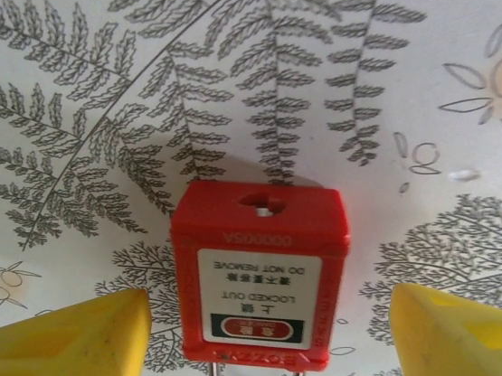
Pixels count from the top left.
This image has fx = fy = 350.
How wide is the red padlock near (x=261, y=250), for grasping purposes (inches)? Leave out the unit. 1.4
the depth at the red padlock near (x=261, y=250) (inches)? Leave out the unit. 3.0
